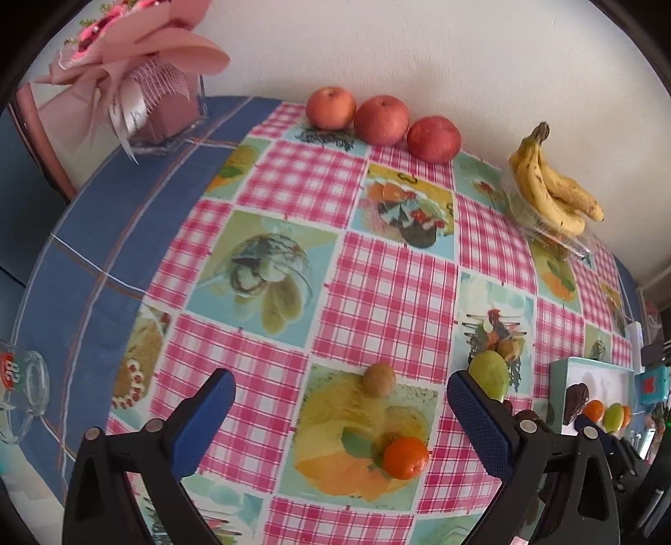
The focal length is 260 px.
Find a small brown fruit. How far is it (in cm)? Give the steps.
Position in the image: (378, 377)
Opposite edges: (362, 380), (395, 380)
Size in pixels = 395 - 362 = 33 px
Physical size ≈ 2.5 cm
Depth = focal length × physical size / size in pixels = 260 × 2.5 / 33 = 19.7 cm
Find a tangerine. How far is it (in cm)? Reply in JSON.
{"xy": [406, 455], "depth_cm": 15.6}
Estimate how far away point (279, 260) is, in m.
0.230
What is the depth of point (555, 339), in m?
0.240
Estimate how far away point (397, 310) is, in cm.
22.7
